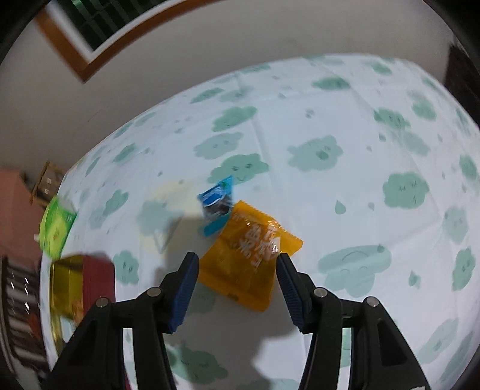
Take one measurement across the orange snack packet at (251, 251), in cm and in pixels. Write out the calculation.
Real span ≈ 7.4 cm
Opposite edges: (226, 296), (271, 217)
Span in the image = √((271 - 226)² + (296 - 217)²) = 91 px
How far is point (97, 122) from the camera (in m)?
0.912
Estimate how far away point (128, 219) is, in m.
0.231
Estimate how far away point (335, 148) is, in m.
0.177
